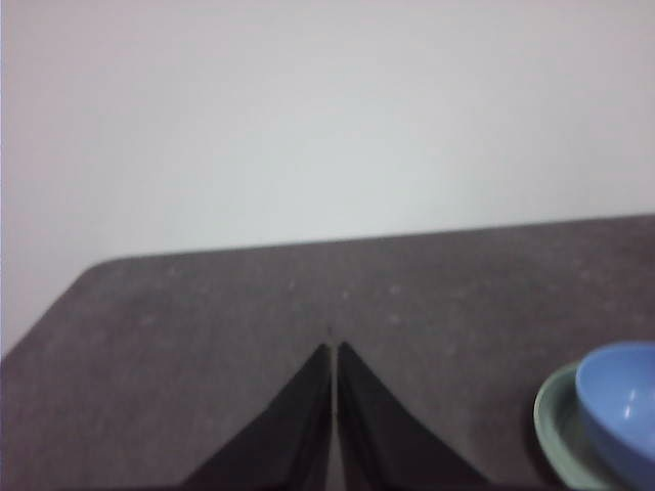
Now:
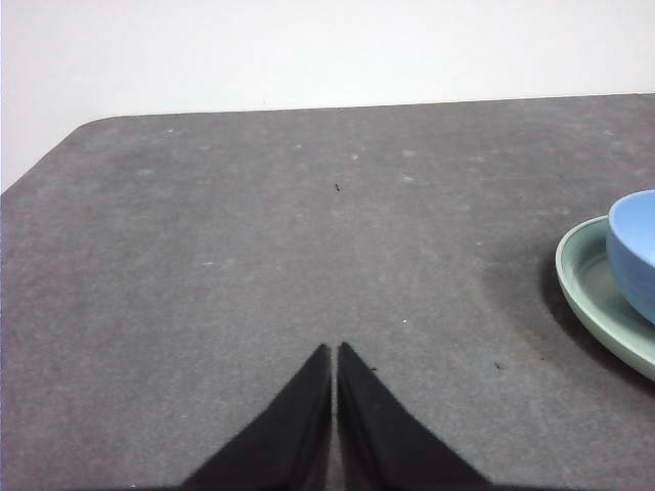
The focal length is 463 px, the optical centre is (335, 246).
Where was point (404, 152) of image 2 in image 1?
[391, 289]
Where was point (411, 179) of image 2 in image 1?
[398, 319]
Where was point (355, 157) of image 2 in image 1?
[345, 295]
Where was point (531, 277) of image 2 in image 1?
[515, 429]
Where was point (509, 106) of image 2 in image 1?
[484, 236]
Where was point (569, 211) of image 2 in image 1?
[546, 352]
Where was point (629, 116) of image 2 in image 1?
[595, 243]
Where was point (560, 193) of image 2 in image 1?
[536, 332]
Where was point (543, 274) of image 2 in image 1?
[526, 425]
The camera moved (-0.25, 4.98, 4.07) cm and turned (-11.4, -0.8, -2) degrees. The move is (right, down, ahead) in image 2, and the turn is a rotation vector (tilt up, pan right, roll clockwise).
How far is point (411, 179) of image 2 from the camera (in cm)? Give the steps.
Match in image 1: (398, 319)
Lens distortion: small
With the camera's turn undone = (398, 319) rotated by (11.4, 0.8, 2) degrees = (403, 229)
Disparity in y = 229 - 179 = 50 px
Pixels from centre = 229 - 246 = -17 px
Depth = (focal length * move down - pixels from centre * move ahead) / disparity = (463 * 4.98 - (-17) * 4.07) / 50 = (2305.74 - (-69.19)) / 50 = 2374.93 / 50 = 47.5 cm
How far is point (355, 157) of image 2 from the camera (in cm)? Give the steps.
Match in image 1: (345, 295)
Lens distortion: small
With the camera's turn undone = (345, 295) rotated by (11.4, 0.8, 2) degrees = (351, 203)
Disparity in y = 203 - 157 = 46 px
Pixels from centre = 203 - 246 = -43 px
Depth = (focal length * move down - pixels from centre * move ahead) / disparity = (463 * 4.98 - (-43) * 4.07) / 46 = (2305.74 - (-175.01)) / 46 = 2480.75 / 46 = 53.9 cm
